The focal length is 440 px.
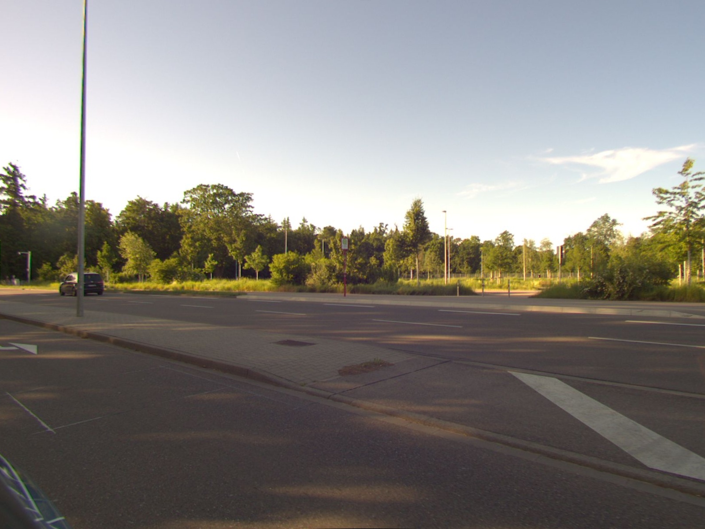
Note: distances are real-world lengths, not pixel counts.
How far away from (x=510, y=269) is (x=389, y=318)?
35.0m

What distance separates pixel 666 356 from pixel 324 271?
2742cm

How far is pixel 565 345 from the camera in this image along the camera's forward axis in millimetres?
8210

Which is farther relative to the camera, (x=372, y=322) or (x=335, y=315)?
(x=335, y=315)

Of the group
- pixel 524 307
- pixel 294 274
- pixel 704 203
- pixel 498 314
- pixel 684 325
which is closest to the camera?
pixel 684 325

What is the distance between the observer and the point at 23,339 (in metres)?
11.0

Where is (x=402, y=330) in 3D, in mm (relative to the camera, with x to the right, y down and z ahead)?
(1229, 1583, 10759)

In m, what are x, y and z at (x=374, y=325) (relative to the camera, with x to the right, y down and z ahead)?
(0.62, 1.62, 12.08)

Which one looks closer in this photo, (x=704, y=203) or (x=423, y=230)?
(x=704, y=203)

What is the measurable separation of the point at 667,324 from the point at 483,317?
4.72 metres

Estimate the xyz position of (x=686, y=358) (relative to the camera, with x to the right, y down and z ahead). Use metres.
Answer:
(5.31, 1.45, 6.80)

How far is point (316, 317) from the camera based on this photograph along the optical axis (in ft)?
47.1

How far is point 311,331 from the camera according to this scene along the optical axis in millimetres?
11063

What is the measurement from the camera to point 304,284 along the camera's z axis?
35.1 m

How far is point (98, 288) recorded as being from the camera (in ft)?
105

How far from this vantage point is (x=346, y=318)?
13.8 metres

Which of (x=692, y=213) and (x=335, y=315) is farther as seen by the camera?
(x=692, y=213)

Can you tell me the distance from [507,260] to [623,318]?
32.7 meters

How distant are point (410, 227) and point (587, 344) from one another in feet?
68.2

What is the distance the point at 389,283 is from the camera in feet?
102

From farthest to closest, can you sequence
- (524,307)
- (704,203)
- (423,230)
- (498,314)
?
(423,230) → (704,203) → (524,307) → (498,314)

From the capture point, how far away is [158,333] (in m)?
10.3

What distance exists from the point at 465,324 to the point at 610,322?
12.4 feet
